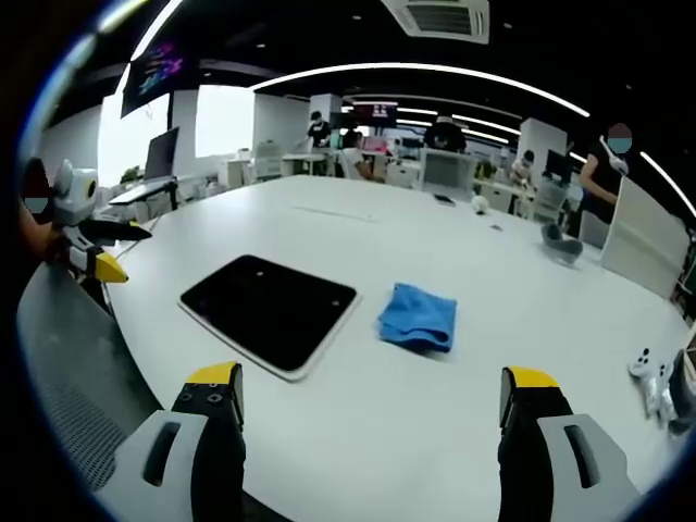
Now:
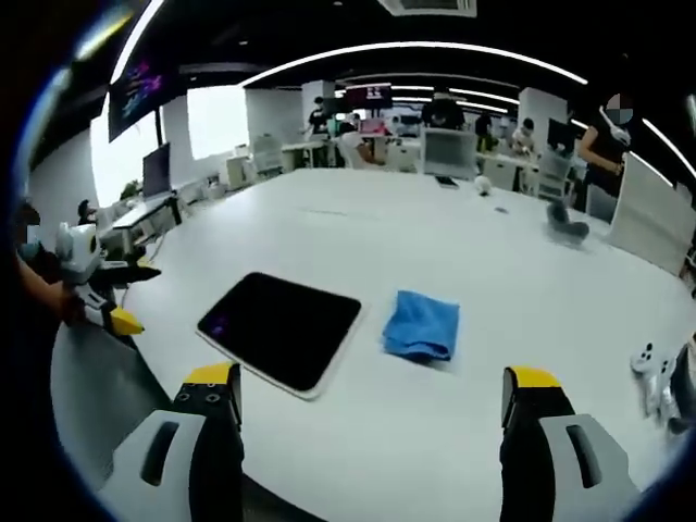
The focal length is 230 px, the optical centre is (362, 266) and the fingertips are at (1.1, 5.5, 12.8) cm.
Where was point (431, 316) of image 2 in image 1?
[429, 306]
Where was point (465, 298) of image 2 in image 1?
[462, 299]
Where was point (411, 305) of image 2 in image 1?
[408, 296]
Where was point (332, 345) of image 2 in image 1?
[323, 327]
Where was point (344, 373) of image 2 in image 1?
[335, 355]
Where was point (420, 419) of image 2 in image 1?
[417, 409]
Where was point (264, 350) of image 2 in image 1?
[251, 329]
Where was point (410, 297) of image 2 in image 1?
[407, 289]
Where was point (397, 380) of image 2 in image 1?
[392, 367]
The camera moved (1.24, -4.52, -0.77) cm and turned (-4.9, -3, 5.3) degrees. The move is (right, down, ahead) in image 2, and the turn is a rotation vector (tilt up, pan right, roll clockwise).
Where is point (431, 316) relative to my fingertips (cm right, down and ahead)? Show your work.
Match in image 1: (429, 306)
Lens distortion: small
Without the rotation = (429, 306) rotated by (4.9, 3, -5.3) degrees = (444, 280)
Disparity in y = 280 - 316 = -36 px
Pixels from centre = 280 - 266 = 14 px
Depth = (focal length * move down - pixels from centre * move ahead) / disparity = (230 * (-4.52) - 14 * (-0.77)) / (-36) = (-1039.6 - (-10.78)) / (-36) = -1028.82 / (-36) = 28.6 cm
Right of the camera ≈ 9.1 cm
Down from the camera ≈ 6.5 cm
Offset = (right, down, depth) - fingertips = (9.1, 6.5, 28.6) - (1.1, 5.5, 12.8) = (8.0, 1.0, 15.8) cm
Between the fingers? no
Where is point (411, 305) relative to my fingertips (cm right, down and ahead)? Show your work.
Match in image 1: (408, 296)
Lens distortion: small
Without the rotation = (408, 296) rotated by (4.9, 3, -5.3) degrees = (422, 271)
Disparity in y = 271 - 305 = -34 px
Pixels from centre = 271 - 266 = 5 px
Depth = (focal length * move down - pixels from centre * move ahead) / disparity = (230 * (-4.52) - 5 * (-0.77)) / (-34) = (-1039.6 - (-3.85)) / (-34) = -1035.75 / (-34) = 30.5 cm
Right of the camera ≈ 6.8 cm
Down from the camera ≈ 5.3 cm
Offset = (right, down, depth) - fingertips = (6.8, 5.3, 30.5) - (1.1, 5.5, 12.8) = (5.7, -0.2, 17.7) cm
Between the fingers? no
